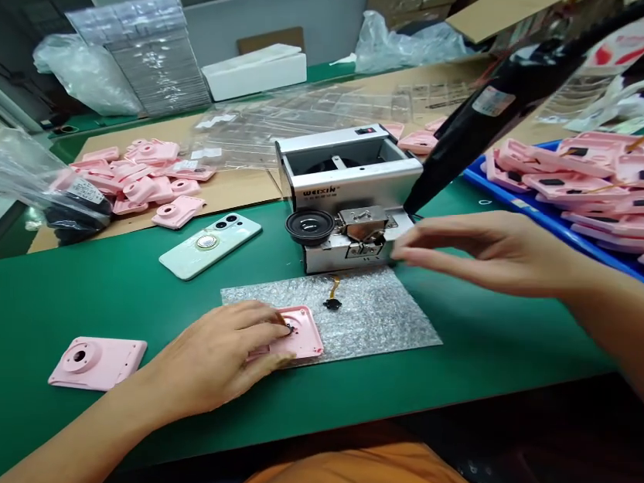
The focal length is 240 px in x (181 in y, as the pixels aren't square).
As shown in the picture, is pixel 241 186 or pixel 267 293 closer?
pixel 267 293

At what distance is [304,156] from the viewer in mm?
294

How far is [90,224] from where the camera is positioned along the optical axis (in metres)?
0.354

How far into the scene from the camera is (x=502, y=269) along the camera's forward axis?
0.201 metres

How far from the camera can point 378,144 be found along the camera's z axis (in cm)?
31.2

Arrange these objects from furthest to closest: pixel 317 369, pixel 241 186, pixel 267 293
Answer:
pixel 241 186 > pixel 267 293 > pixel 317 369

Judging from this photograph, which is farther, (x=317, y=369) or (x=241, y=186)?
(x=241, y=186)

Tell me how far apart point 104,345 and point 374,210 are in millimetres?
368

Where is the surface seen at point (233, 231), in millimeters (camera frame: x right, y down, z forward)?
(-142, -23, 365)

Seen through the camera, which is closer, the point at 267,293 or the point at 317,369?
the point at 317,369

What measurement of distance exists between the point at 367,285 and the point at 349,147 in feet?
0.715

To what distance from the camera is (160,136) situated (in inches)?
25.83

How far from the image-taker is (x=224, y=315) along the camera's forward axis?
212 millimetres

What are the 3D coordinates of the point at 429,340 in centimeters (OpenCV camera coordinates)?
(10.6, 13.6, 27.7)

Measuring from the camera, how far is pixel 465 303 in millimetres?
332

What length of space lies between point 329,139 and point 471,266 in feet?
0.746

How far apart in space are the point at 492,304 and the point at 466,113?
0.270 metres

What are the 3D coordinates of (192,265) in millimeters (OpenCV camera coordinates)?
(-187, 46, 314)

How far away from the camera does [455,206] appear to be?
0.494 m

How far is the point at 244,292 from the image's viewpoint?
0.288 m

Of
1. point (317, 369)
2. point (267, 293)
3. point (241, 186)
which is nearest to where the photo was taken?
point (317, 369)

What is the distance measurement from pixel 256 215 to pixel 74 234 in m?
0.347

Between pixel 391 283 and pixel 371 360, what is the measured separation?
0.380ft
